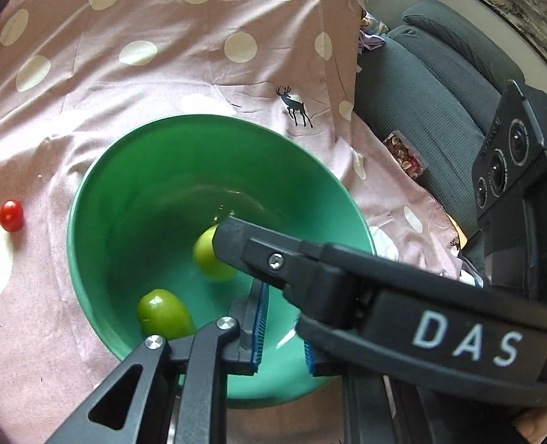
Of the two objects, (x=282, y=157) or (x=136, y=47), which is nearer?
(x=282, y=157)

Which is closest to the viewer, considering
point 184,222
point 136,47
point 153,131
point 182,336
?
point 182,336

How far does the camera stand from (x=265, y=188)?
22.9 cm

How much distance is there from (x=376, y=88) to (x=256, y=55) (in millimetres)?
354

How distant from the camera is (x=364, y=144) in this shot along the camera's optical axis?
0.528m

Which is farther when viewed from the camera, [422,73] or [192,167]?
[422,73]

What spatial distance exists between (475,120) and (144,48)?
34.99 inches

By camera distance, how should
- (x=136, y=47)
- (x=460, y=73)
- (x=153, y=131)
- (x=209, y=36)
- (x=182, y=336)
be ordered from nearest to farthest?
(x=182, y=336)
(x=153, y=131)
(x=136, y=47)
(x=209, y=36)
(x=460, y=73)

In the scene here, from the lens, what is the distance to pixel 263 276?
7.9 cm

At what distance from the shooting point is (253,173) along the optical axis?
22.2 centimetres

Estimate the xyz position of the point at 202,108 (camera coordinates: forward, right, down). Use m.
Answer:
(0.303, -0.104, -0.162)

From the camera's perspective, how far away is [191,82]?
33.0cm

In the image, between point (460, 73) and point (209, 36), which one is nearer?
point (209, 36)

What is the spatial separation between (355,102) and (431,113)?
0.741ft

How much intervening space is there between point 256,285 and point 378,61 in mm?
755

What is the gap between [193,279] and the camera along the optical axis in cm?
17.8

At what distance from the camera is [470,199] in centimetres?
45.6

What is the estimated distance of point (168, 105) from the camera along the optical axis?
27.8 cm

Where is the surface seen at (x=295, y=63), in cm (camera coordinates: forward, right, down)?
(40.8, 4.1, -32.7)

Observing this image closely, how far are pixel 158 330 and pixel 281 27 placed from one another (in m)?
0.539

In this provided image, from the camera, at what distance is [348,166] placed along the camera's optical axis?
0.378 metres

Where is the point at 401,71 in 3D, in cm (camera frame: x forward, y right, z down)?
(53.0, 37.8, -45.7)

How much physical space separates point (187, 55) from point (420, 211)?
1.999 ft
